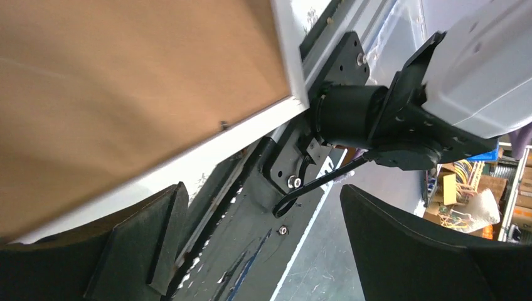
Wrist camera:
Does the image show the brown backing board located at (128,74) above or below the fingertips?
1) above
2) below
1) above
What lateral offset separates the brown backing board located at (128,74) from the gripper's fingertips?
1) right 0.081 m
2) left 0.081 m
2) left 0.081 m
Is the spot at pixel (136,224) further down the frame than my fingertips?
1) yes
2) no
1) yes
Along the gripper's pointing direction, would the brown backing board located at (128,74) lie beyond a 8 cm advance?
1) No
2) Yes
1) No
